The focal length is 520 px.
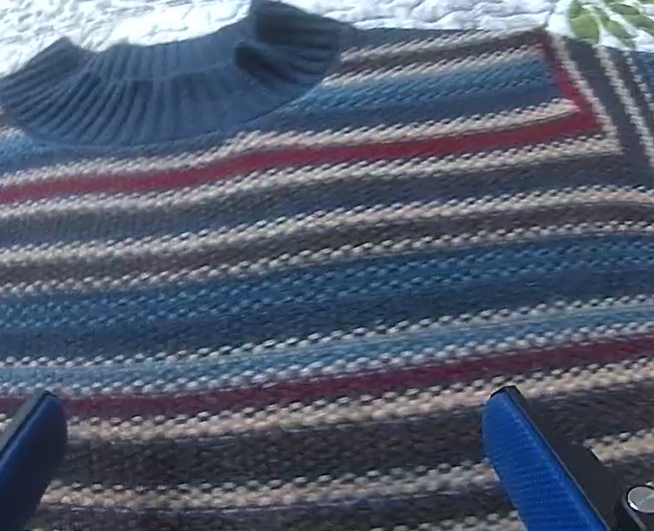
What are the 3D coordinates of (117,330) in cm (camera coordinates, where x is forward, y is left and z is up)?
(17.5, 7.5, -2.4)

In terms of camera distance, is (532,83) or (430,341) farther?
(532,83)

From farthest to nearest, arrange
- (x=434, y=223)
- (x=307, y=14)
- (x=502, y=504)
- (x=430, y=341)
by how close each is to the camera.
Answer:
(x=307, y=14) → (x=434, y=223) → (x=430, y=341) → (x=502, y=504)

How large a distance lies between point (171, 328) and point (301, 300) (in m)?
0.047

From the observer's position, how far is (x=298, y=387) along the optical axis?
0.542ft

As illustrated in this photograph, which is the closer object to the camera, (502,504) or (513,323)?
(502,504)

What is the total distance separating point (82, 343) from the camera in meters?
0.172

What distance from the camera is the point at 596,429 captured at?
0.499 feet

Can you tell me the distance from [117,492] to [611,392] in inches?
6.63

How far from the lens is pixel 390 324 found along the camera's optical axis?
175mm

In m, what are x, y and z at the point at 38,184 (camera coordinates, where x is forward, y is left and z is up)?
(0.209, 0.131, 0.036)

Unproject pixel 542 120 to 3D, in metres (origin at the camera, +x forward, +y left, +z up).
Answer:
(0.221, -0.102, 0.066)

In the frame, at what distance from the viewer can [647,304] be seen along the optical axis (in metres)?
0.172

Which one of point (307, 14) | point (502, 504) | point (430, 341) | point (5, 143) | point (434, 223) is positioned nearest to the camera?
point (502, 504)

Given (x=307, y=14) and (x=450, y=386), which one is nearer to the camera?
(x=450, y=386)

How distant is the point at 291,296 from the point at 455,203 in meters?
0.074

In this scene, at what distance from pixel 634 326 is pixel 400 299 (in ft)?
0.297

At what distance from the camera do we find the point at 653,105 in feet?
0.758

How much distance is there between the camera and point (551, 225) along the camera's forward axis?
0.191 meters

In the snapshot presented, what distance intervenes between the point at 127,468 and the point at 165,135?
14.7 cm

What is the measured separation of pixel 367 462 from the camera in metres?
0.153

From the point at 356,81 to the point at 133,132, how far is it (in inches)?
4.32

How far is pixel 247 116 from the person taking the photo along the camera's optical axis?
0.752 ft
